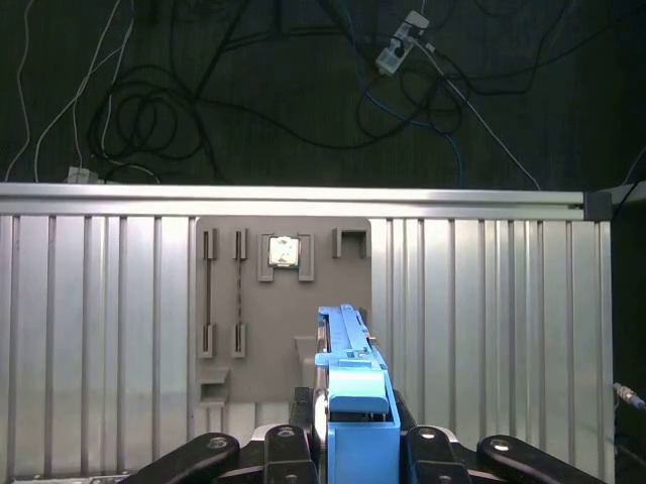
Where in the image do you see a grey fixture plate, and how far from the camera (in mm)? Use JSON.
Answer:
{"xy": [282, 333], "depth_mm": 470}

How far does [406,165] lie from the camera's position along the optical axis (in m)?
1.360

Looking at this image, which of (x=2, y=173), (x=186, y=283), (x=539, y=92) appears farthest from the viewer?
(x=539, y=92)

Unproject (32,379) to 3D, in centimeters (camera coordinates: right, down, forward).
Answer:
(-33.3, 15.2, 45.2)

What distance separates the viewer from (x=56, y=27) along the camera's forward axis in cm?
128.4

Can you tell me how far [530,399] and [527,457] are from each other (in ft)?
1.561

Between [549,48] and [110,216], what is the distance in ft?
5.126

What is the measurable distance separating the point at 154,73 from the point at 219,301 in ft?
3.717

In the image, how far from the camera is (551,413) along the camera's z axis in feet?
1.652

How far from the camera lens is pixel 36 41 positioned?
1278mm

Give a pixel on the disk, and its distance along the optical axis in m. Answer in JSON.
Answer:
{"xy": [350, 388], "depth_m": 0.115}

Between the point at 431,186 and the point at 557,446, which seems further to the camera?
the point at 431,186

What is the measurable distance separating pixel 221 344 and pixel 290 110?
3.397ft

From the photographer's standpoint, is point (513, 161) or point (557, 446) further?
point (513, 161)

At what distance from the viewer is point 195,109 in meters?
1.301

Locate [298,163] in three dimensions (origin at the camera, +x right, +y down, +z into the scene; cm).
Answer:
(-8.2, -27.5, 132.4)

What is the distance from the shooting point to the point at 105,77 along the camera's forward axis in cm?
128.6

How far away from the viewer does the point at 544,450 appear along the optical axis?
1.644 feet

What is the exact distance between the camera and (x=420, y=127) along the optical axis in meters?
1.367
